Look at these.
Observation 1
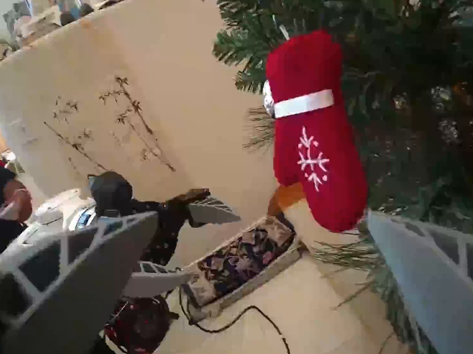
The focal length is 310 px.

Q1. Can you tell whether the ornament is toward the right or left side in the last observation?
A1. right

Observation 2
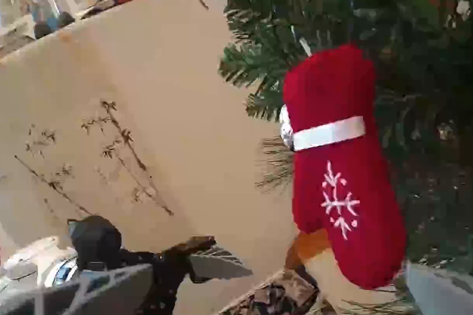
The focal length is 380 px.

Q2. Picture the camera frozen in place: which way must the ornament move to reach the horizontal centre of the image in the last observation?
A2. left

